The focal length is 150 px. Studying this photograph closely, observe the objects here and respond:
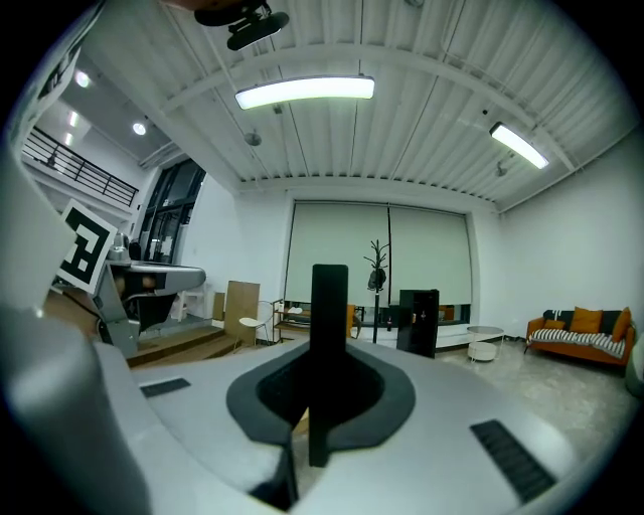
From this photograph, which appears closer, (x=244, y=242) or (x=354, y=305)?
(x=354, y=305)

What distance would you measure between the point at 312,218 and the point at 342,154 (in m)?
1.198

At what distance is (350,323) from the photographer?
2.055m

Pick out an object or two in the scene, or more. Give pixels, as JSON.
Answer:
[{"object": "orange sofa", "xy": [578, 332]}]

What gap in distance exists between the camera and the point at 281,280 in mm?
2432

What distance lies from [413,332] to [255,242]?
289.5 centimetres

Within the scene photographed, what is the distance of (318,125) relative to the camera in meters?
1.490

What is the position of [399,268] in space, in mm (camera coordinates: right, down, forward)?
(1278, 76, 2447)

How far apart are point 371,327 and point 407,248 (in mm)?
1493

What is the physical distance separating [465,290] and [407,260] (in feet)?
4.554

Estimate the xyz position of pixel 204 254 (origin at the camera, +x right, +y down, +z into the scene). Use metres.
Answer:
(-2.424, -0.174, 2.592)

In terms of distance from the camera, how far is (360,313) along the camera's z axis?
8.114ft

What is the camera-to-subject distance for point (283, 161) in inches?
84.63

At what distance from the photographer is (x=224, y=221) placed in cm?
265.4

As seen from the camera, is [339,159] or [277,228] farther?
[277,228]

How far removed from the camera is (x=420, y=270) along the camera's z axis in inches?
94.84

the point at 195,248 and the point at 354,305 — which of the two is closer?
the point at 354,305

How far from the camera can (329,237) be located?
2621mm
